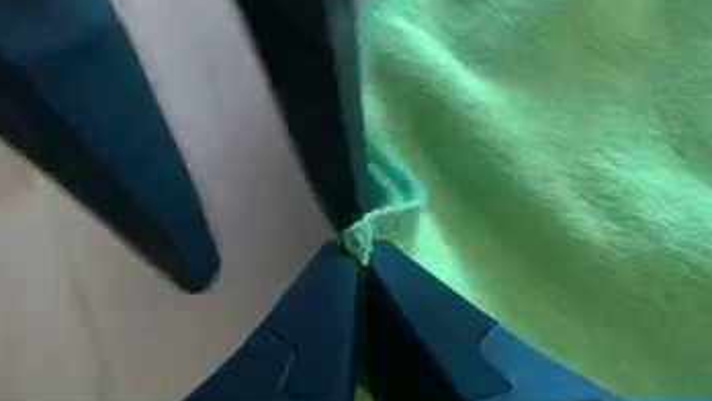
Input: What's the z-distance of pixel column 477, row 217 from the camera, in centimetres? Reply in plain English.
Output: The camera sees pixel column 477, row 217 at a depth of 18.3 cm.
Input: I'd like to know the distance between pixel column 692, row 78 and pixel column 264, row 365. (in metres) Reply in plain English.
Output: The distance separating pixel column 692, row 78 and pixel column 264, row 365 is roughly 0.163 m.
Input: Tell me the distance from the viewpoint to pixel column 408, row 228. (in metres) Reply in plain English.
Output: Pixel column 408, row 228 appears at a camera distance of 0.178 m.
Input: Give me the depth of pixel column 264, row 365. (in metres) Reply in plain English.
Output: The distance from the camera to pixel column 264, row 365 is 0.066 m.
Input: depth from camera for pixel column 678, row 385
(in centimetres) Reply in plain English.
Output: In camera coordinates, pixel column 678, row 385 has a depth of 16.3 cm.
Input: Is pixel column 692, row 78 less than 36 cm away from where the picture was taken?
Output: yes
